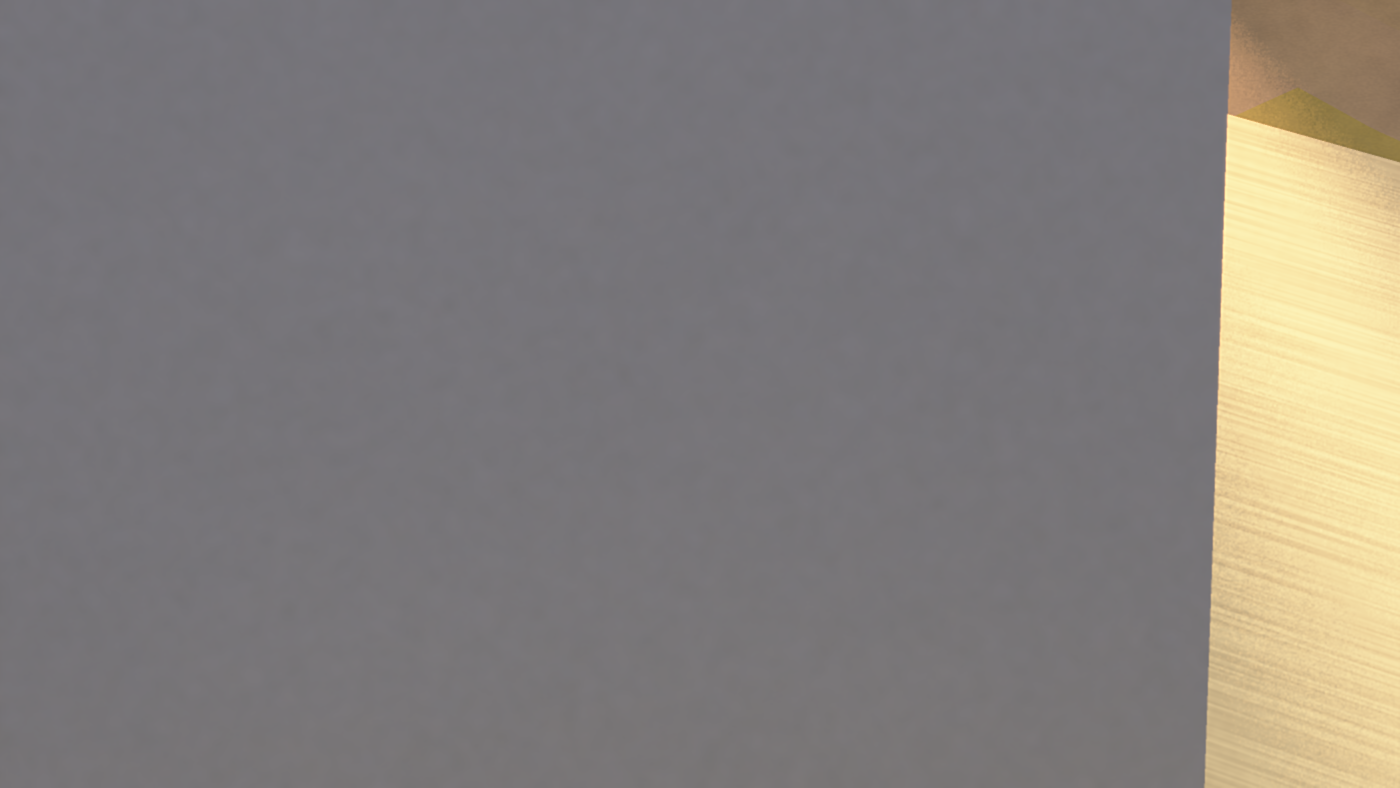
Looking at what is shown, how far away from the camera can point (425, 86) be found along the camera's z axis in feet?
2.106

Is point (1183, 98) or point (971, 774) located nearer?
point (1183, 98)

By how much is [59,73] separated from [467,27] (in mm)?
53

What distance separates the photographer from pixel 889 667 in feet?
2.307

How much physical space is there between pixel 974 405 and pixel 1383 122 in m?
0.267

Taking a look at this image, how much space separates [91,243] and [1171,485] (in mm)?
156

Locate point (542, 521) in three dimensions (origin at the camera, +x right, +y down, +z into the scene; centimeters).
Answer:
(-2.2, 1.8, 68.2)

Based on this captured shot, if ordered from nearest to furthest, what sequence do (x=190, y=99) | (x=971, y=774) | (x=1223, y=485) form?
(x=190, y=99)
(x=971, y=774)
(x=1223, y=485)

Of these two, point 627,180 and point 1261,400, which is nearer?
point 627,180

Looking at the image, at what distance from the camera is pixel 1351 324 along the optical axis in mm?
867

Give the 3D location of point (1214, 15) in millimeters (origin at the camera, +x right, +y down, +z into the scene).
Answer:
(68, -50, 651)

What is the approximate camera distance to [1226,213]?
2.952 feet

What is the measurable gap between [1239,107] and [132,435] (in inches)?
12.84

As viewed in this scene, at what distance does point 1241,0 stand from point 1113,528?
0.293 metres

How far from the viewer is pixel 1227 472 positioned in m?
0.830

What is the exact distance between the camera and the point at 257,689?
0.692m

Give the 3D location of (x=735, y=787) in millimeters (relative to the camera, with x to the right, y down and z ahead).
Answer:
(5, 57, 712)

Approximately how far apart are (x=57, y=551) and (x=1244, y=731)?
0.200 m

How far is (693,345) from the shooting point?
26.34 inches

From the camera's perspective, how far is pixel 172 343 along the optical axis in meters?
0.659

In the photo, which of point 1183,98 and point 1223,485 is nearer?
point 1183,98

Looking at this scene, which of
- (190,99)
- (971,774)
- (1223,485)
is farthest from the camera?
(1223,485)

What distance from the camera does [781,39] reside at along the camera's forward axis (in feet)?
2.115
